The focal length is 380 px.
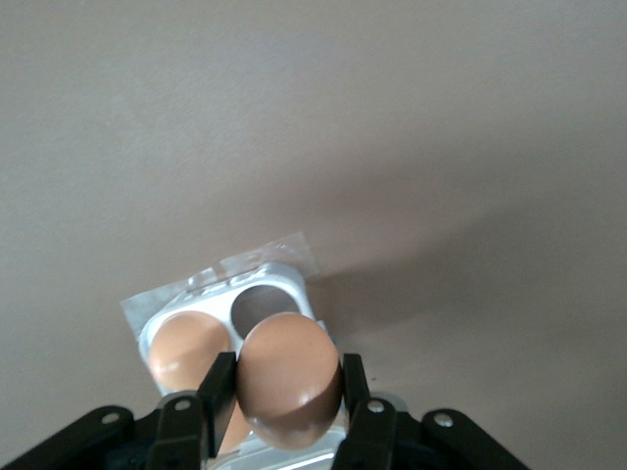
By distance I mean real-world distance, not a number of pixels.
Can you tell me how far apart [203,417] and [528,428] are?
0.27 meters

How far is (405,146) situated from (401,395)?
0.17 m

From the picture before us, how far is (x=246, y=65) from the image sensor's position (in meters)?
0.22

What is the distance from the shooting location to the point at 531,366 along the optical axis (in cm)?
26.6

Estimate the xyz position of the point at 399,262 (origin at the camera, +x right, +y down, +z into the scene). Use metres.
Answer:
(0.054, 0.017, 0.248)

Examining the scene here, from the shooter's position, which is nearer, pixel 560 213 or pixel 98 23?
pixel 98 23

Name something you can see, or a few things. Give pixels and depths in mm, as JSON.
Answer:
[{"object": "tray", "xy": [282, 278], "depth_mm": 219}, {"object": "orange-brown egg", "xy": [290, 377], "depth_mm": 139}]

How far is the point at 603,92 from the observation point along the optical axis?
226mm

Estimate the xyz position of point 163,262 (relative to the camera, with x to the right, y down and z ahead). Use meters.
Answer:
(-0.099, 0.017, 0.246)

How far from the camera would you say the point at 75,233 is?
0.24m

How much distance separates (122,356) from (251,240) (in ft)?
0.41

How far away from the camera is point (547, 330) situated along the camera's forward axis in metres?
0.26

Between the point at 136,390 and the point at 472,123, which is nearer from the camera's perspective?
the point at 472,123

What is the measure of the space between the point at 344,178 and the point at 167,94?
0.12 meters

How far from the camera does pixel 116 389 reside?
266 millimetres

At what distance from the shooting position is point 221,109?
0.23 m

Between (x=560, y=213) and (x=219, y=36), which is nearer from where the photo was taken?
(x=219, y=36)

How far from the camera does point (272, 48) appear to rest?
8.60 inches
